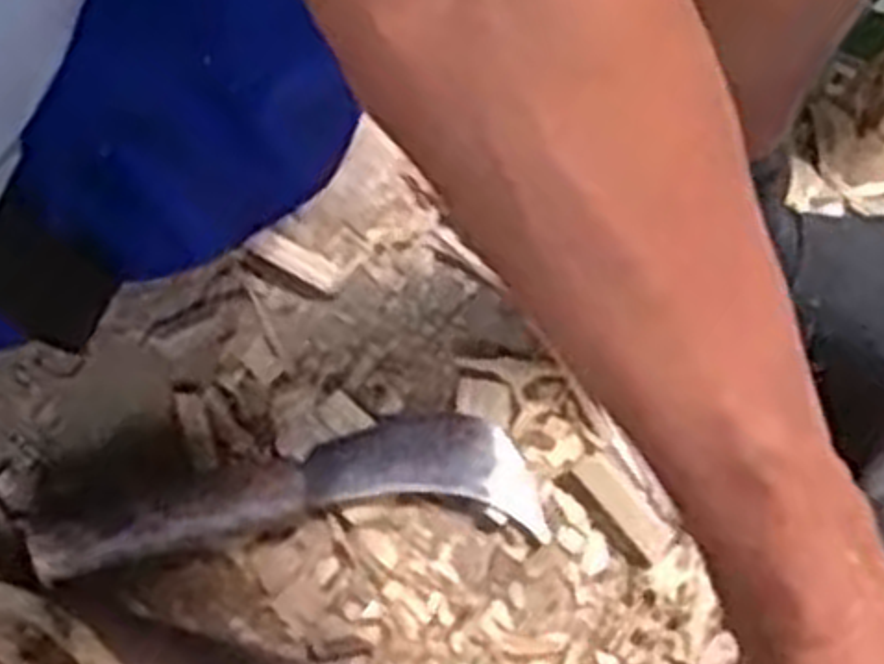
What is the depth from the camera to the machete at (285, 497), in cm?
68.7
